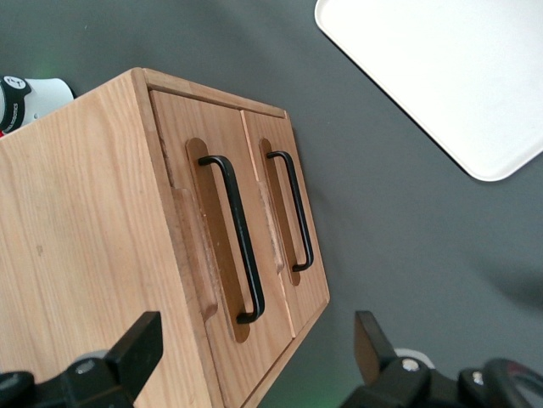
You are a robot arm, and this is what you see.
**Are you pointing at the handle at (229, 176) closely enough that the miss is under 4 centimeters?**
No

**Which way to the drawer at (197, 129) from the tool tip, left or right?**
Left

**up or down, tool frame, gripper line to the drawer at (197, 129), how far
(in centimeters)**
10.5 centimeters up

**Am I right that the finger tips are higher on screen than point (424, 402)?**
Yes

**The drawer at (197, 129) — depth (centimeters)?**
33.1 centimeters

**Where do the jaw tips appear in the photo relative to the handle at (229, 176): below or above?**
Below

